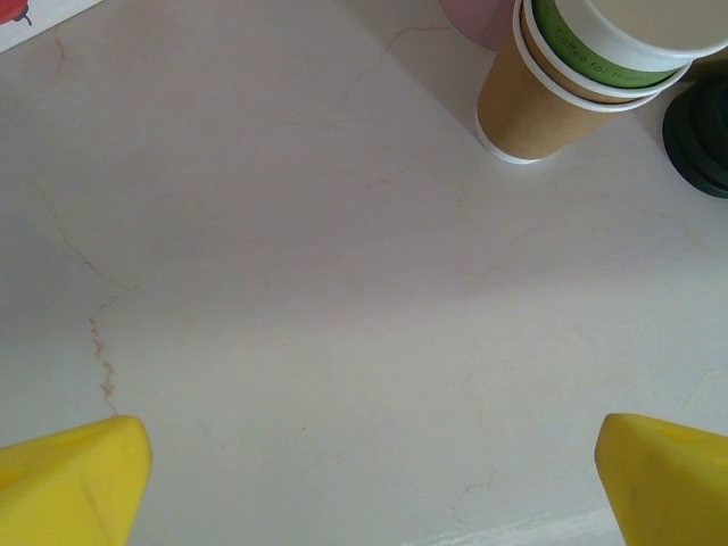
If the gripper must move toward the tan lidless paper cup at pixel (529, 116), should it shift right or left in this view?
right

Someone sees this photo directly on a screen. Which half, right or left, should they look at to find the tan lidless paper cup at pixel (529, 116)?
right

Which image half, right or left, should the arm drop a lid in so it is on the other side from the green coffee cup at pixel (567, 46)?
left

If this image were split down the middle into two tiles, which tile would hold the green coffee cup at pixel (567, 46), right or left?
right

